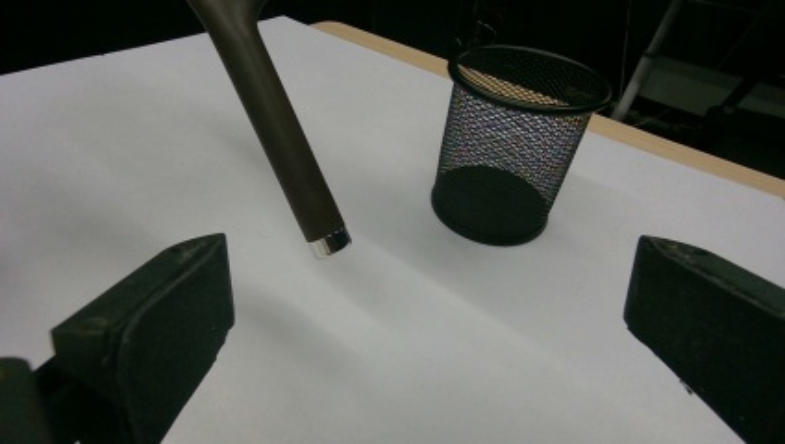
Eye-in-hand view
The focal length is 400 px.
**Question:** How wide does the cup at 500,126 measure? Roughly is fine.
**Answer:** My estimate is 76 mm.

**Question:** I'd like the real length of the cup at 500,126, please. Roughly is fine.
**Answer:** 125 mm or so.

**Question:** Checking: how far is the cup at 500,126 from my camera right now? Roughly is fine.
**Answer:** It's 209 mm away.

